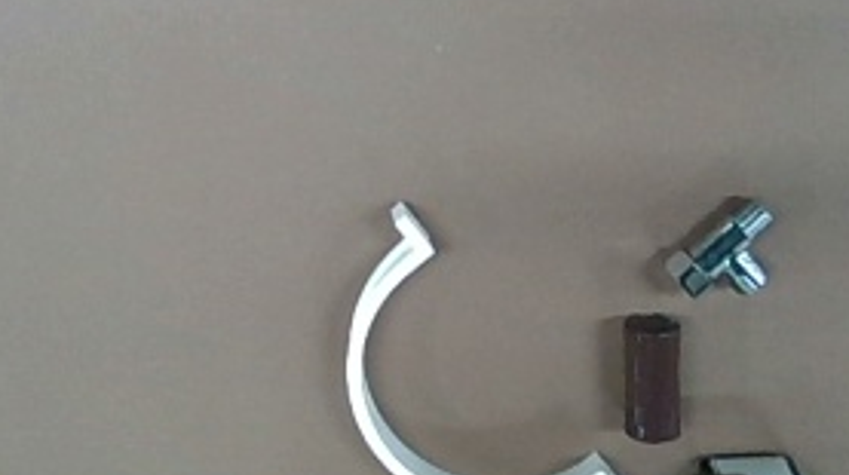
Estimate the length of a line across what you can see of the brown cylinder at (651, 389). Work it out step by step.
Real size ~ 6.5 cm
Endpoints: (651, 317), (651, 439)
Apparent size = 439 - 317 = 122 px
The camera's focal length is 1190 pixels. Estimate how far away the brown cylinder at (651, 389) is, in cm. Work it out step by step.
Distance = focal length * real size / apparent size = 1190 * 6.5 / 122 = 63.4 cm
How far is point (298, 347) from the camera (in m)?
0.63
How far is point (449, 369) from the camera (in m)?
0.63
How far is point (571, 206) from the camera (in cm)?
62.1
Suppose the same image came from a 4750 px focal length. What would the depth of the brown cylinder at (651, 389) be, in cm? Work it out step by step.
Distance = focal length * real size / apparent size = 4750 * 6.5 / 122 = 253.1 cm
